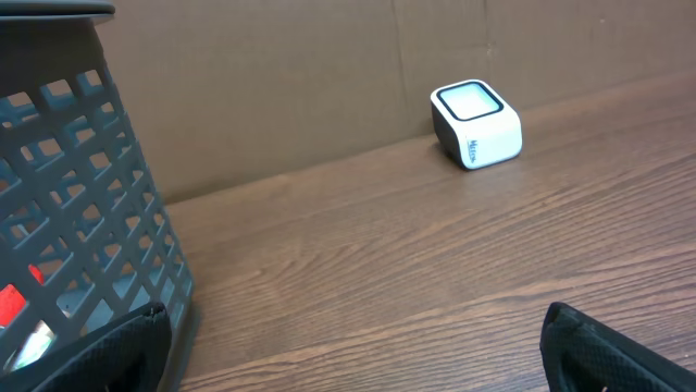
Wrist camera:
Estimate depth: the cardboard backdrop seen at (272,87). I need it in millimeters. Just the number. 577
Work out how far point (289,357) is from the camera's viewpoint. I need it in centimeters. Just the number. 29.0
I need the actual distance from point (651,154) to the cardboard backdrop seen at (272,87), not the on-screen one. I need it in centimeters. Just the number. 53.0
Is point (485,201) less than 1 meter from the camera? yes
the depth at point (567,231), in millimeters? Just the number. 341
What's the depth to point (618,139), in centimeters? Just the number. 46.3
